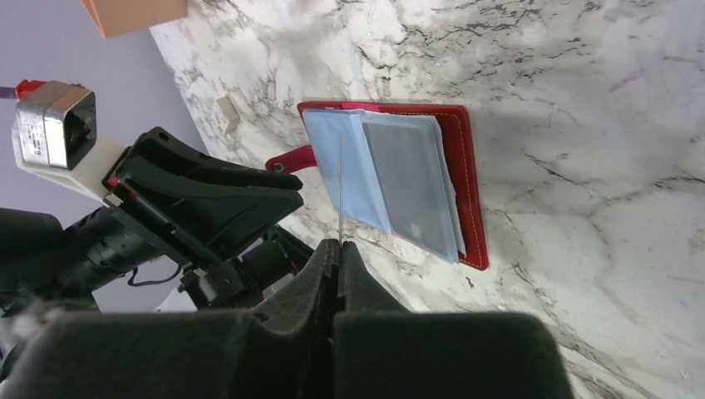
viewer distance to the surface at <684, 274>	0.133m
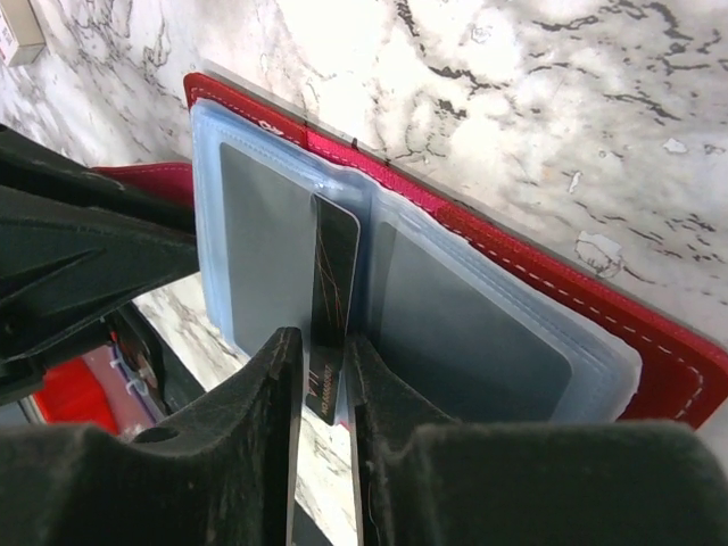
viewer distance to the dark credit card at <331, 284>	0.132m
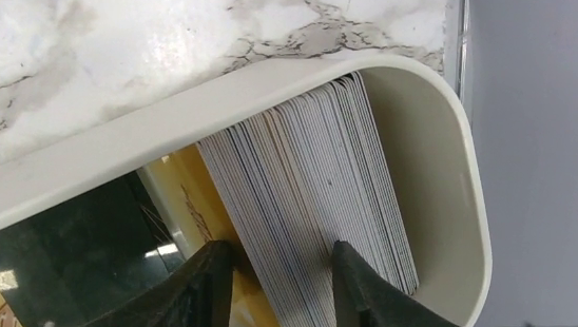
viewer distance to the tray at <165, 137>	0.119m
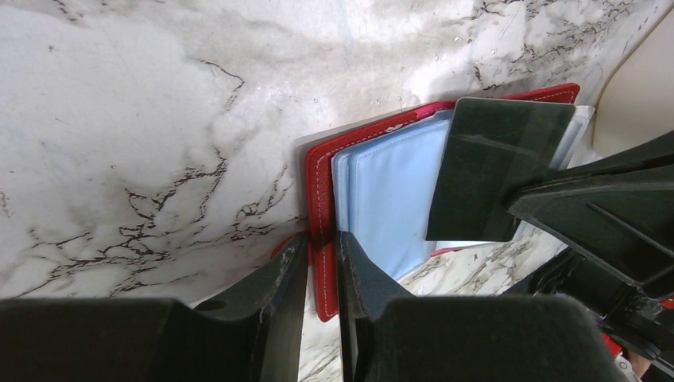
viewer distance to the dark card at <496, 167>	0.171m
